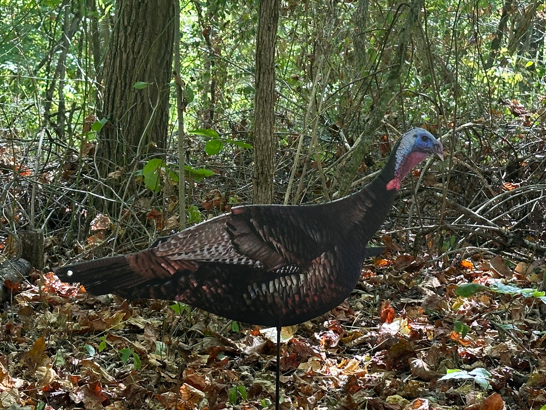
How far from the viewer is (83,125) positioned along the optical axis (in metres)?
5.57

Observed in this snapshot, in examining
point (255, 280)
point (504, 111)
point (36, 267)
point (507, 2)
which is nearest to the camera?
point (255, 280)

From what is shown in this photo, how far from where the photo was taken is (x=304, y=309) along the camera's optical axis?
295cm

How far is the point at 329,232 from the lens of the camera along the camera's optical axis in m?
3.00

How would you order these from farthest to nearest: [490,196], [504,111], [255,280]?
1. [504,111]
2. [490,196]
3. [255,280]

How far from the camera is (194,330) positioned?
13.4 feet

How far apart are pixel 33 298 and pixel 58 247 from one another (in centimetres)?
89

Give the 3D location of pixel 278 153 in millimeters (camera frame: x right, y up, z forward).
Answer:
(50, 455, 6038)

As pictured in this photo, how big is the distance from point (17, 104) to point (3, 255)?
159 centimetres

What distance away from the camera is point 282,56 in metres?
7.46

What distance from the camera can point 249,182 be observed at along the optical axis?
5.52m

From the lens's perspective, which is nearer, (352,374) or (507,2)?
(352,374)

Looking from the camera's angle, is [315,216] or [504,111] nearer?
[315,216]

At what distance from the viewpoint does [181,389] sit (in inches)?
129

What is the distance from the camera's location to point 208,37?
5982mm

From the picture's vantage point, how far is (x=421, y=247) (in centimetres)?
555

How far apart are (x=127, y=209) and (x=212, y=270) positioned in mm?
2139

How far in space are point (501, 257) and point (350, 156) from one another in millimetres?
1304

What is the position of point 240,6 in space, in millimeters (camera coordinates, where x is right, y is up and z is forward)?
(-357, 2194, 7528)

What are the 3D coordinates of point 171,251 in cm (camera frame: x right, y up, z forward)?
(-42, -19, 285)

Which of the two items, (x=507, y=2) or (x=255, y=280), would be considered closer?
(x=255, y=280)

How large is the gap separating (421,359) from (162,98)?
2.99 metres

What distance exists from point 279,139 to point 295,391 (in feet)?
10.6
